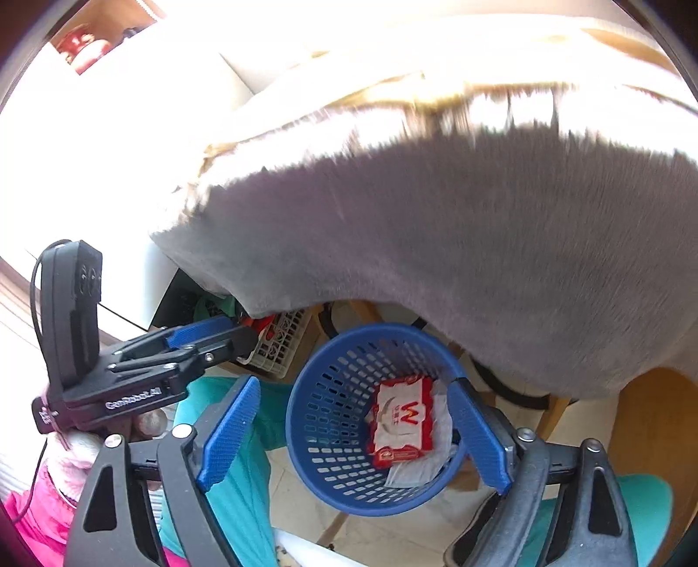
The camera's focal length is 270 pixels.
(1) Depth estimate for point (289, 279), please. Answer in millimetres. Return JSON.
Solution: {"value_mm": 270}
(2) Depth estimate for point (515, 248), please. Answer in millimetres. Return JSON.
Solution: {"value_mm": 83}
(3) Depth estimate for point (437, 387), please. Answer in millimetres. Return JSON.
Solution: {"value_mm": 441}
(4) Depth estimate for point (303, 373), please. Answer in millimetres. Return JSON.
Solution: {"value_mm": 378}
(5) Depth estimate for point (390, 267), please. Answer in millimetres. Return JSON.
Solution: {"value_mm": 146}
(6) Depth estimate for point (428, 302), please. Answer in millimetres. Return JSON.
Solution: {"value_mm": 163}
